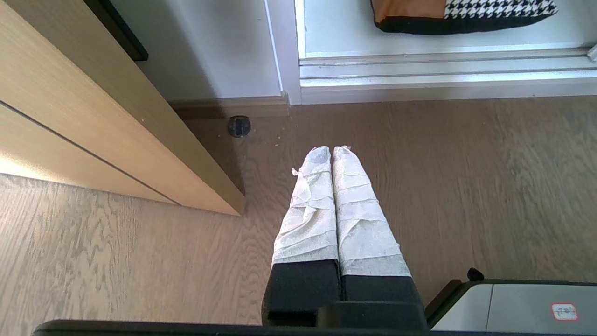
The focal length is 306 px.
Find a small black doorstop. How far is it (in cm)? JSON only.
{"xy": [239, 126], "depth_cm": 82.0}
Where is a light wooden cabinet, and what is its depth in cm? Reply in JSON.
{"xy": [93, 126], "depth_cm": 32.8}
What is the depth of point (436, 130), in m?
0.805
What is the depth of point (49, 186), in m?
0.790
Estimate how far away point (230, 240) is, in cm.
72.4
